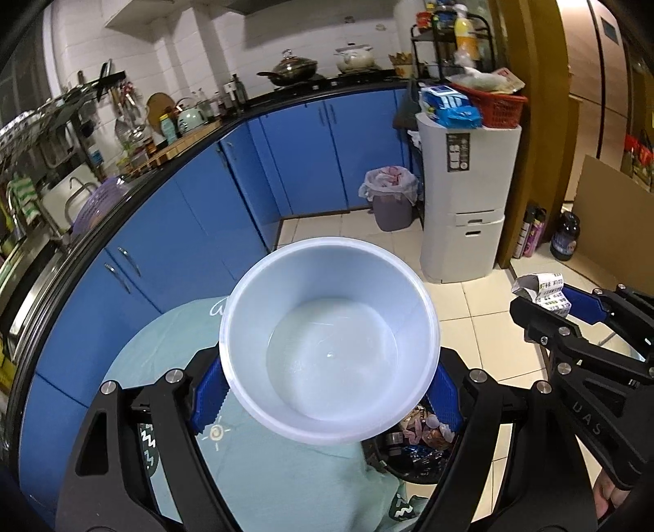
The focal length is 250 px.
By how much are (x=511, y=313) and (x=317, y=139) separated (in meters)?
1.386

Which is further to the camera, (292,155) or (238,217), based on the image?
(292,155)

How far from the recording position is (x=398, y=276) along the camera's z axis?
0.341 ft

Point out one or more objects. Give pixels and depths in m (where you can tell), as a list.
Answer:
- plastic tub [329,360]: 0.118 m
- round tabletop [163,368]

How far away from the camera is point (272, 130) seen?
1275 millimetres

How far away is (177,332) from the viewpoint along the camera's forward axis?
0.408 m

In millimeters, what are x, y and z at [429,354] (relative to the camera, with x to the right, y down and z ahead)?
(38, 34, 84)

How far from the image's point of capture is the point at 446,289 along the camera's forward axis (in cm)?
104.8

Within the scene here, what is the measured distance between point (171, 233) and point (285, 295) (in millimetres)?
787

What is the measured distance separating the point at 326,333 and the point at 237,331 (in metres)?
0.048

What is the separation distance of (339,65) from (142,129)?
120.2 centimetres

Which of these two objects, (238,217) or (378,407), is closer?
(378,407)

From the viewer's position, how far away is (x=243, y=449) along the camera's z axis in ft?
0.785

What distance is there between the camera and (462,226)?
86.1 cm

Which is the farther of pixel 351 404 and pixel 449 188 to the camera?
pixel 449 188

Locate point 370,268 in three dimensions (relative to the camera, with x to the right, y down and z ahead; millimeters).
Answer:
(20, 2, 111)

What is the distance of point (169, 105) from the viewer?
1.181 metres

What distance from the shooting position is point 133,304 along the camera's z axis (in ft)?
1.777
